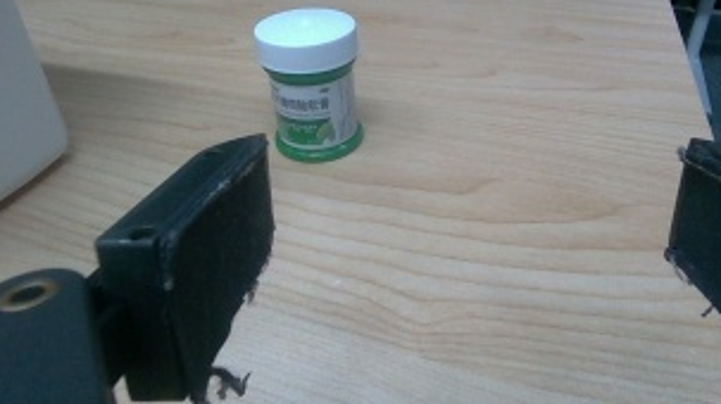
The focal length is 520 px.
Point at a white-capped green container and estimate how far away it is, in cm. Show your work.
Location: (308, 36)
Edge pixels: (303, 8), (313, 160)
Apparent span = sqrt((313 - 303)**2 + (160 - 8)**2) = 152 px
True span ~ 6.2 cm
Depth = focal length * true span / apparent span = 520 * 6.2 / 152 = 21.2 cm
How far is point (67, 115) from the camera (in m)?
0.253
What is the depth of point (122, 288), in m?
0.061
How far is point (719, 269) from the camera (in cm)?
8.3
